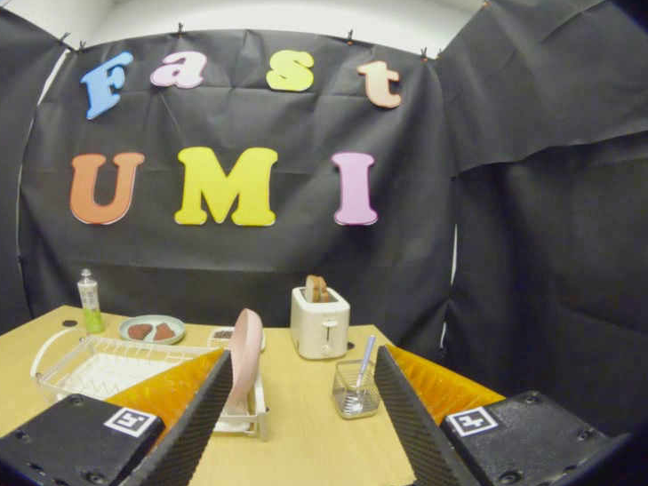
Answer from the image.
depth order the spot at pixel (500, 112) vs the spot at pixel (421, 63) - farther ... the spot at pixel (421, 63)
which farther the spot at pixel (527, 346) or the spot at pixel (245, 249) ... the spot at pixel (245, 249)
the spot at pixel (492, 355) depth estimate ... 79.7 cm
estimated 3D distance, the spot at pixel (233, 155) to the spot at pixel (152, 198) ... 33.5 cm
range the spot at pixel (527, 346) to the spot at pixel (492, 355) ... 17.5 cm
